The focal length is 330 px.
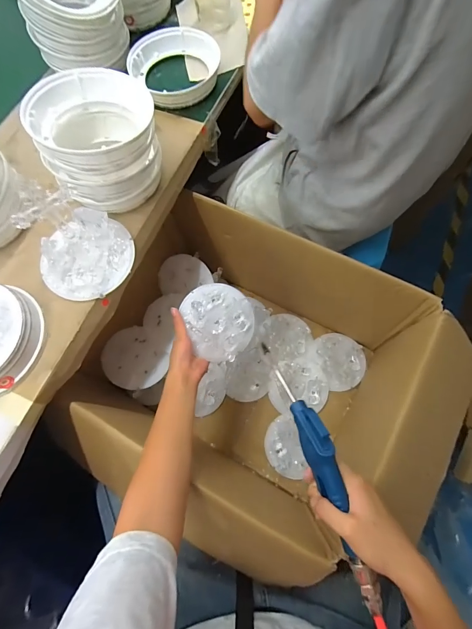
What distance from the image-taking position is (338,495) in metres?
0.329

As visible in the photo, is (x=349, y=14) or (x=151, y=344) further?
(x=151, y=344)

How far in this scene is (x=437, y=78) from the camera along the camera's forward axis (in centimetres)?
38.6

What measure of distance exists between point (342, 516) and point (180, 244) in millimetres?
583

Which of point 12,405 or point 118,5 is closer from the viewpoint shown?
point 12,405

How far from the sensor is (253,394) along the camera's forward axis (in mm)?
742

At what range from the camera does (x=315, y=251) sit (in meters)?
0.569

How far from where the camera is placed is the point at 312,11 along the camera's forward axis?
35.3 cm

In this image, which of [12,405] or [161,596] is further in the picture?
[12,405]

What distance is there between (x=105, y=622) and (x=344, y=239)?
2.071 ft

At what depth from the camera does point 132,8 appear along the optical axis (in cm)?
60.5

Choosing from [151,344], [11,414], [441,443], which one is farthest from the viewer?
[151,344]

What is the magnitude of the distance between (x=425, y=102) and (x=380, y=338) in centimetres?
38.4

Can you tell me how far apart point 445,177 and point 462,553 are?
1.186 meters

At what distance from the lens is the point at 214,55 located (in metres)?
0.555

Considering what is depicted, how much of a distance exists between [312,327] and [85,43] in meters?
0.671

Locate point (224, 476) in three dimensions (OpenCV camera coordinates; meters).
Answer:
(-0.024, 0.333, 0.678)

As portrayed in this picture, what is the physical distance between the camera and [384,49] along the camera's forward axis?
0.377 meters

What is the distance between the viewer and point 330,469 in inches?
13.26

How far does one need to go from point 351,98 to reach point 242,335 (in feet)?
1.207

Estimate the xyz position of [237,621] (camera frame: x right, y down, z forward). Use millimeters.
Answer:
(2, 406, 437)

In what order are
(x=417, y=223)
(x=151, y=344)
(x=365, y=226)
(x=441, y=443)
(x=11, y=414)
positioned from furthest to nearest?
(x=417, y=223), (x=151, y=344), (x=365, y=226), (x=441, y=443), (x=11, y=414)

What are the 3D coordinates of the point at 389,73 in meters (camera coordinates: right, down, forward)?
(0.186, -0.293, 0.401)
